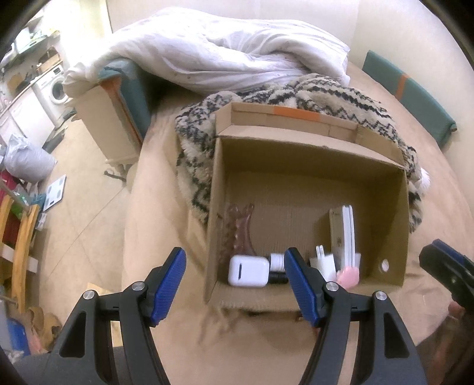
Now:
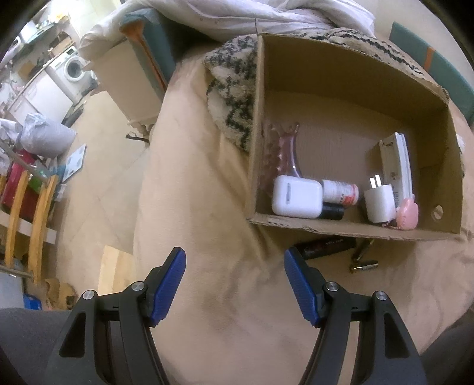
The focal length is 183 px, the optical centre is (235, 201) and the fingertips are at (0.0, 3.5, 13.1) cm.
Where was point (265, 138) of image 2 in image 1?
[224, 219]
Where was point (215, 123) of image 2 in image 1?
[183, 199]
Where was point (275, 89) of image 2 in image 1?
[234, 171]
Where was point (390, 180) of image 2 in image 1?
[336, 246]
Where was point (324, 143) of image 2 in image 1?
[275, 220]
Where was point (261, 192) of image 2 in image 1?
[220, 265]
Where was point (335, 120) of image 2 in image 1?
[287, 197]
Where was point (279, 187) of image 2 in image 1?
[232, 266]
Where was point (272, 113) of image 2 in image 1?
[230, 196]
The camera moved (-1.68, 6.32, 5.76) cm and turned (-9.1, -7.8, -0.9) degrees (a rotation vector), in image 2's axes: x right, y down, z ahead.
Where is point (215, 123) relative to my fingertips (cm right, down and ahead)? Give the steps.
In image 1: (183, 199)
Lens distortion: too large to triangulate
Depth by eye ≈ 25.8 cm
Right of the camera ≈ -3.0 cm
Down from the camera ≈ -11.9 cm
From the fingertips = (right, down, depth) − fingertips = (-3.0, -11.9, 25.8) − (0.0, 3.5, 13.1) = (-3.0, -15.4, 12.7) cm
Between the fingers? no
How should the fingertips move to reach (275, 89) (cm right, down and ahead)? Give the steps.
In image 1: (234, 171)
Lens distortion: too large to triangulate
Depth by eye ≈ 22.0 cm
Right of the camera ≈ 5.7 cm
Down from the camera ≈ -16.0 cm
From the fingertips = (right, down, depth) − fingertips = (5.7, -16.0, 22.0) − (0.0, 3.5, 13.1) = (5.7, -19.5, 8.9) cm
Between the fingers? no
